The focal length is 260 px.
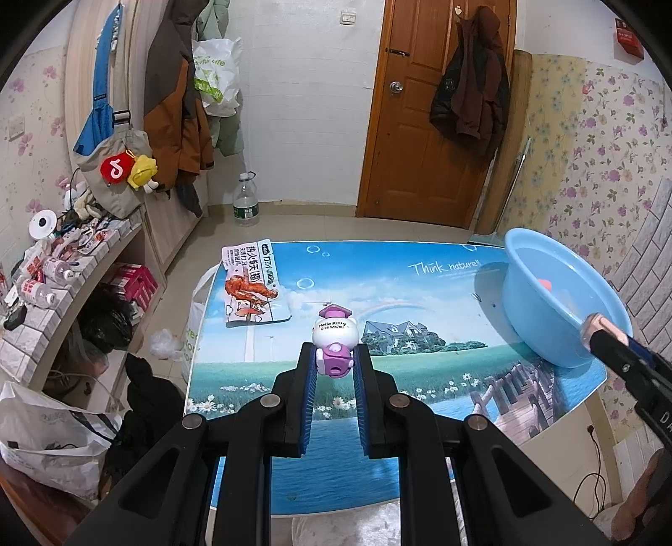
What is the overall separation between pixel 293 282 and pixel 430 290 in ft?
0.601

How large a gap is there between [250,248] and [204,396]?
0.221 meters

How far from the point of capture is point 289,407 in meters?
0.073

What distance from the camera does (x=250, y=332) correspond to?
256 mm

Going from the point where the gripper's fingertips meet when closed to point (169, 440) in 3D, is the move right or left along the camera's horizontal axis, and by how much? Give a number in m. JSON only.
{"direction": "left", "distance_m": 0.046}

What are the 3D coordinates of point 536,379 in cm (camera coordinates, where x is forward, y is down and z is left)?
(22.3, 11.3, -24.1)

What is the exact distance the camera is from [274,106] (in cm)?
116.6

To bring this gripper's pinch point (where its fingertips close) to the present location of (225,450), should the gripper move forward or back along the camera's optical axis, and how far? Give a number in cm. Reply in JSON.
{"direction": "back", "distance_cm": 7.0}

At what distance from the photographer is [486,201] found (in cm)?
153.3

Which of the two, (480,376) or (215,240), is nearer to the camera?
(480,376)

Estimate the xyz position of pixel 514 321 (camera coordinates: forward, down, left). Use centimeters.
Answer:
(27.4, 4.8, -23.3)

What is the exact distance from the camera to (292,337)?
257 mm

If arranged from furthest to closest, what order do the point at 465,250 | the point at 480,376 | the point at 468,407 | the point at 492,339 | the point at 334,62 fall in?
the point at 334,62 → the point at 465,250 → the point at 492,339 → the point at 480,376 → the point at 468,407

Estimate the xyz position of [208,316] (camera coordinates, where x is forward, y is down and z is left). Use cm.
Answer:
(26.6, 3.6, 14.4)

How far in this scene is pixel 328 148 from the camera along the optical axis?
138.1 cm

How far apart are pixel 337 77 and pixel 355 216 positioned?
0.924m

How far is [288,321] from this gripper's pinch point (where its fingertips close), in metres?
0.151

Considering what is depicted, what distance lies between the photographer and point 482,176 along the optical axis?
1492 mm

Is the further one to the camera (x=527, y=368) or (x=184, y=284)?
(x=184, y=284)

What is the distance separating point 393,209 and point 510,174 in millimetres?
853

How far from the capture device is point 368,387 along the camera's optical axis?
8.2 centimetres

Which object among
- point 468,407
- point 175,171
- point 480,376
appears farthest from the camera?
point 175,171

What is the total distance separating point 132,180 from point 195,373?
2.538 feet

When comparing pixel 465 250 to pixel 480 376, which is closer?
pixel 480 376

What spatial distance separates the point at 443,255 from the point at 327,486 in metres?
0.380

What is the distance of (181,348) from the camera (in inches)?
31.48

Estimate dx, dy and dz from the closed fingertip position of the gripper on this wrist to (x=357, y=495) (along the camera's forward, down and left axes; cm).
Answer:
(1.2, 12.2, -1.7)
